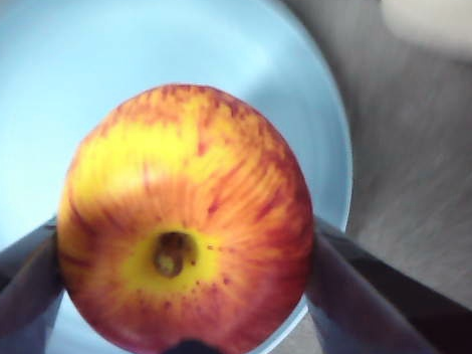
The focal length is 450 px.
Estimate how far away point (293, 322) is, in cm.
20.5
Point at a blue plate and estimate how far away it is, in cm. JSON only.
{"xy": [106, 22], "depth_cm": 22.6}
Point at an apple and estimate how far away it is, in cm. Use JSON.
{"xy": [184, 235], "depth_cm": 10.4}
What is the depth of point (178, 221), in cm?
9.7
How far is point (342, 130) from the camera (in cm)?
20.0
